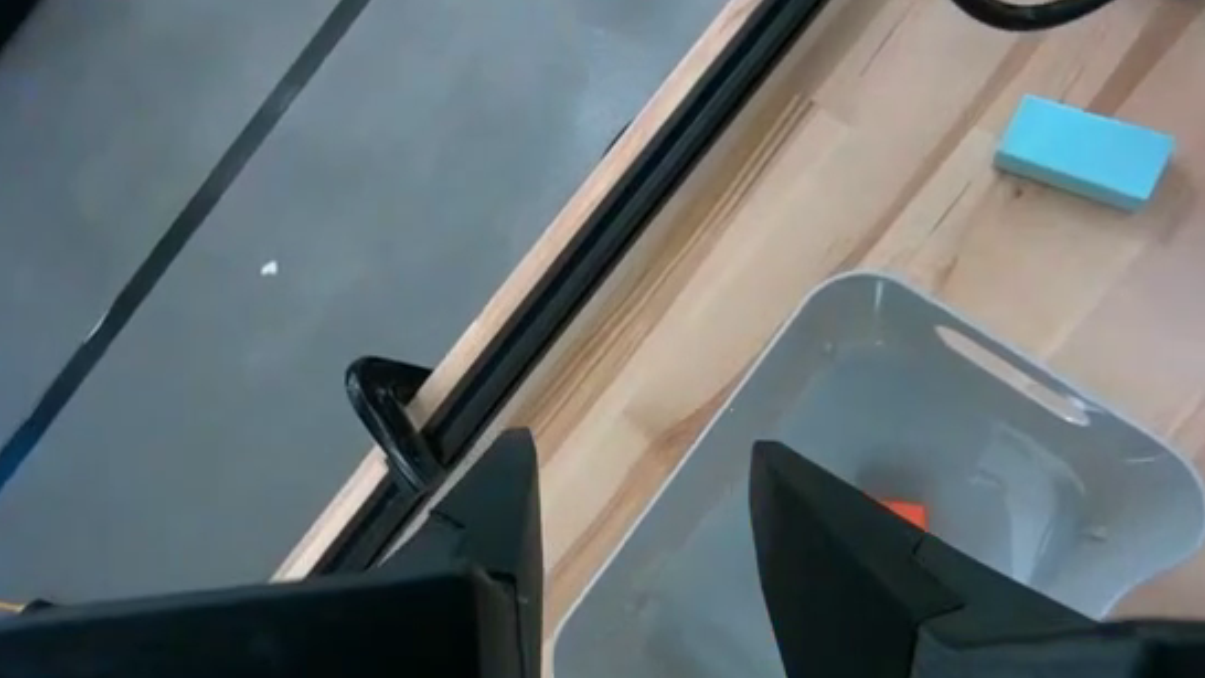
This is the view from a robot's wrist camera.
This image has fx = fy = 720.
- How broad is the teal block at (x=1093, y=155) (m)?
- 0.033 m.
